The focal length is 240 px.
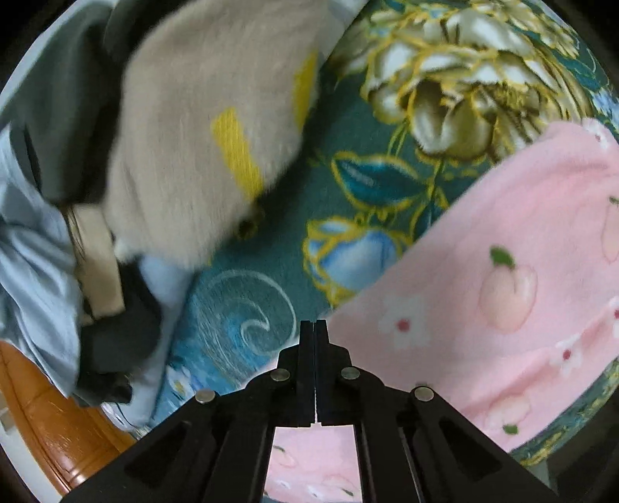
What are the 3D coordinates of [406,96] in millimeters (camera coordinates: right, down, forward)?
(61, -105, 111)

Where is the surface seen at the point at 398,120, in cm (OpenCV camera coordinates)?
(5.5, -8.8, 11.7)

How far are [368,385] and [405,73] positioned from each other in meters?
0.172

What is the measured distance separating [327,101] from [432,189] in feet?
0.289

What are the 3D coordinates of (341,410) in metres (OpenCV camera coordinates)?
(0.011, 0.046, 0.065)

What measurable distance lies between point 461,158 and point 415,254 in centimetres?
6.5

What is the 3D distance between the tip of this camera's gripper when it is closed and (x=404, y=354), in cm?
6.1

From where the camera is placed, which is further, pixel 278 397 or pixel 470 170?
pixel 470 170

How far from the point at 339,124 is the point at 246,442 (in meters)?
0.164

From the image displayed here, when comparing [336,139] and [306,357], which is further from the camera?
[336,139]

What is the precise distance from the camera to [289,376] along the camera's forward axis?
0.078 meters

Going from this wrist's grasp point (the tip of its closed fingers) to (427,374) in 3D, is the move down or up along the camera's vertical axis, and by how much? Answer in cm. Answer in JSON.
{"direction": "down", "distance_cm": 3.0}

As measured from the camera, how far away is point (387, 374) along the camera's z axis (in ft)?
0.435

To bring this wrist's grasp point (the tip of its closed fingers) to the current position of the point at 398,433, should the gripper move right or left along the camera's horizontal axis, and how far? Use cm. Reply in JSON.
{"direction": "right", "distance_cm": 2.3}

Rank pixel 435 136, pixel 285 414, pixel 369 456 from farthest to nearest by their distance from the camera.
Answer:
pixel 435 136, pixel 285 414, pixel 369 456

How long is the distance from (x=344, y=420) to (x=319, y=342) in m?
0.041

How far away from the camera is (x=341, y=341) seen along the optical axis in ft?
0.489

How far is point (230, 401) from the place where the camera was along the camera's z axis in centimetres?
6.8

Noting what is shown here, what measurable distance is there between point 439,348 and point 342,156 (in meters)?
0.131

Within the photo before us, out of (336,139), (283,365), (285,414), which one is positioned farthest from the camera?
(336,139)

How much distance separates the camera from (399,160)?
124mm

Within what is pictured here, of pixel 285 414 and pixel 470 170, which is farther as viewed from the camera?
pixel 470 170

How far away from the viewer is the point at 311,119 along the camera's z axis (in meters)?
0.138

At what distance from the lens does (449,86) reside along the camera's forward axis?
0.097 metres

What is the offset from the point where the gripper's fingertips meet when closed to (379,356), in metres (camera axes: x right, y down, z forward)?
(0.044, 0.020, 0.008)

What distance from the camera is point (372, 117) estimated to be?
123mm

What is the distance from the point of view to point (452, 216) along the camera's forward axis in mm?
116
